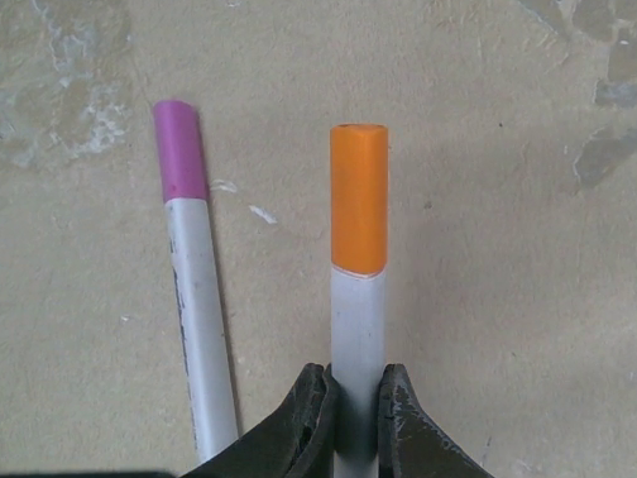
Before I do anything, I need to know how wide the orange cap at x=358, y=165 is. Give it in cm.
approximately 1.2 cm

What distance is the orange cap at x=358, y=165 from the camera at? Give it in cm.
approximately 11.2 cm

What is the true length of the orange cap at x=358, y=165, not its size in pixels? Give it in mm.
approximately 32 mm

